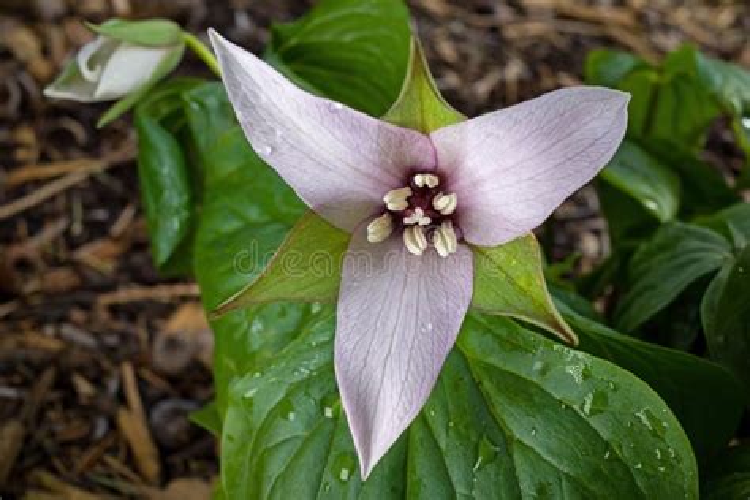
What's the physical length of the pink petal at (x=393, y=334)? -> 1.7 inches
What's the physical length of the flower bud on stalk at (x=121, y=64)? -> 1.4 inches
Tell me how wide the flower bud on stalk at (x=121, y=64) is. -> 0.8 inches
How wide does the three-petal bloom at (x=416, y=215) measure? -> 2.9 inches
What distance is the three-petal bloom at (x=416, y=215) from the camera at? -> 13.8 inches
